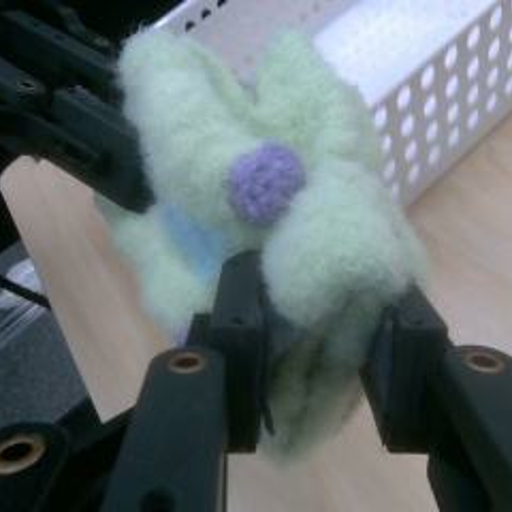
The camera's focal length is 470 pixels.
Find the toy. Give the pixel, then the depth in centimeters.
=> 282,214, 8 cm
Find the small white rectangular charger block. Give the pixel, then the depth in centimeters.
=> I can't answer that: there isn't a small white rectangular charger block in the photo.
